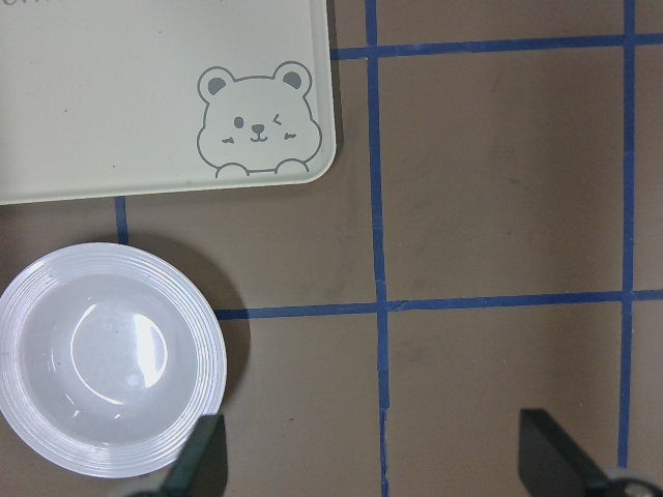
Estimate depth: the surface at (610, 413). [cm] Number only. 48.1
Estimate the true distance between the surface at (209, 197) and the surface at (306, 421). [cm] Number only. 24.2
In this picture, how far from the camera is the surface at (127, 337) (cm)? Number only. 46.9
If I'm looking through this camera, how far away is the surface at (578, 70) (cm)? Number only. 44.0
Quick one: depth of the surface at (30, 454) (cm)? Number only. 49.3
